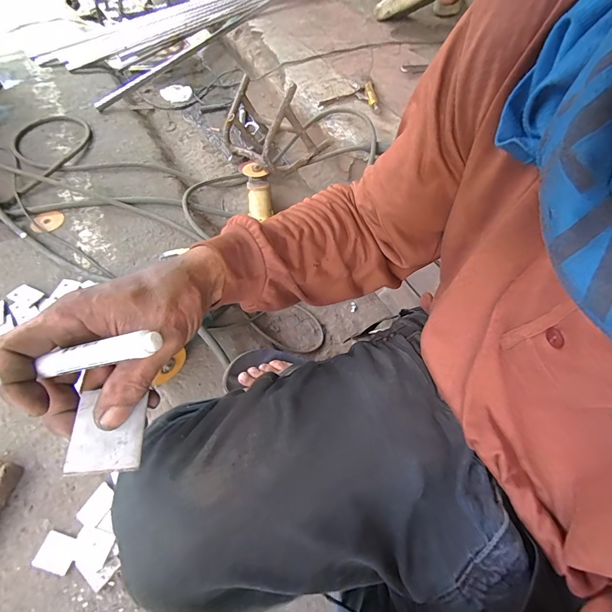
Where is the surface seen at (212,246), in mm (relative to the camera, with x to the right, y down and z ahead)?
(-70, -44, 253)

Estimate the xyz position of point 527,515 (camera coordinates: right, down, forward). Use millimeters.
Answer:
(179, 169, 272)

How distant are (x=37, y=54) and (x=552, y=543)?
2.02 m

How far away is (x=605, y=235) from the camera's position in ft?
0.44

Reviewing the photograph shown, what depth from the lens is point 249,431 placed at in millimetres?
244

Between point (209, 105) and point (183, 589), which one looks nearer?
point (183, 589)

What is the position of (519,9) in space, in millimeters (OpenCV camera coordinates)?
(114, -159, 181)

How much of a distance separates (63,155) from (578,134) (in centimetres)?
123.4

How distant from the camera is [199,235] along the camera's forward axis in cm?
85.7

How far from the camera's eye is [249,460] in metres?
0.23

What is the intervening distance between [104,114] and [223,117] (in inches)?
15.31

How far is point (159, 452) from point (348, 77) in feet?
4.03

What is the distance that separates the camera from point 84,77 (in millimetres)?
1252

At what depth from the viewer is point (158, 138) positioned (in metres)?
1.12

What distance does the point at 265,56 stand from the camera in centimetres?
121.8

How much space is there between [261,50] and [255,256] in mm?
1321

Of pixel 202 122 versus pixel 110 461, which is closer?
pixel 110 461

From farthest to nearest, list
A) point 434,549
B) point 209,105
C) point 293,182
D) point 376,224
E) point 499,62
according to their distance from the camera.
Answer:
point 209,105 → point 293,182 → point 376,224 → point 434,549 → point 499,62

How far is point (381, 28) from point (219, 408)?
1627 mm

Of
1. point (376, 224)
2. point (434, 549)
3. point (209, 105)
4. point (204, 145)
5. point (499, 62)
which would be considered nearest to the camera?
point (499, 62)

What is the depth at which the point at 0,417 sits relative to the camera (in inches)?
22.93

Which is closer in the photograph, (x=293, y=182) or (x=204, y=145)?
(x=293, y=182)

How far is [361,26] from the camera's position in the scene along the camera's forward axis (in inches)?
53.23
